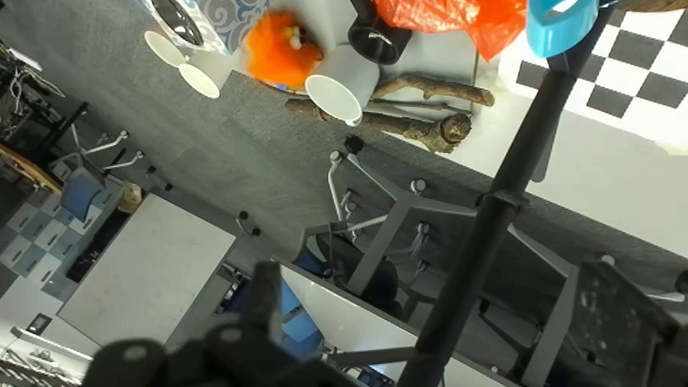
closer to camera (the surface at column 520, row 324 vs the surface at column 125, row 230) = the surface at column 520, row 324
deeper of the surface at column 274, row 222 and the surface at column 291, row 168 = the surface at column 274, row 222
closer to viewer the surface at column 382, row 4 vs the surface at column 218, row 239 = the surface at column 382, row 4
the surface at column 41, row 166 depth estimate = 17.4 feet
